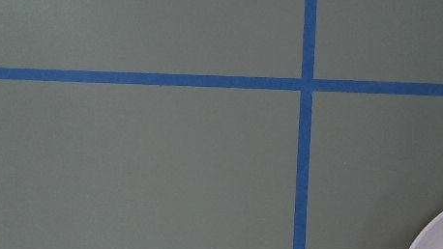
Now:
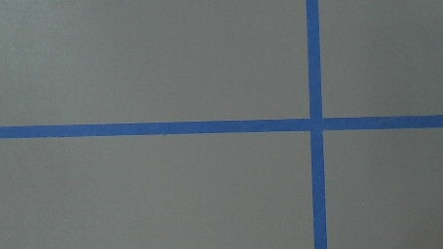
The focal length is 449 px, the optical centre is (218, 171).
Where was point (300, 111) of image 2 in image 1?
[292, 71]
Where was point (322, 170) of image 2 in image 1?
[309, 129]
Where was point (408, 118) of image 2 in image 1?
[396, 83]
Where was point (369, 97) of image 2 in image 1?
[361, 61]
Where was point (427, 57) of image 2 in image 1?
[420, 25]
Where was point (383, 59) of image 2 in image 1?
[377, 24]
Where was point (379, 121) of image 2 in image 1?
[368, 85]
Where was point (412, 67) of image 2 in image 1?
[405, 33]
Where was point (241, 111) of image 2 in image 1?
[235, 67]
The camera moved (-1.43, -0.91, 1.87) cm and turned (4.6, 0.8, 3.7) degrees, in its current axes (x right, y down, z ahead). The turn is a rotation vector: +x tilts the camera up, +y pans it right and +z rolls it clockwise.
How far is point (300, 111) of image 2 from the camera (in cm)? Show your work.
In image 1: (292, 71)
Lens distortion: small
Without the rotation = (292, 71) rotated by (-4.6, -0.8, -3.7) degrees = (279, 104)
Parallax in x = 279 - 300 = -21 px
Pixels from centre = 279 - 218 = 61 px
Depth = (focal length * move right - pixels from centre * move ahead) / parallax = (449 * (-1.43) - 61 * 1.87) / (-21) = (-642.07 - 114.07) / (-21) = -756.14 / (-21) = 36.0 cm
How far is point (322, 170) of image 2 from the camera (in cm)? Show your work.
In image 1: (309, 129)
Lens distortion: small
Without the rotation = (309, 129) rotated by (-4.6, -0.8, -3.7) degrees = (300, 160)
Parallax in x = 300 - 322 = -22 px
Pixels from centre = 300 - 218 = 82 px
Depth = (focal length * move right - pixels from centre * move ahead) / parallax = (449 * (-1.43) - 82 * 1.87) / (-22) = (-642.07 - 153.34) / (-22) = -795.41 / (-22) = 36.2 cm
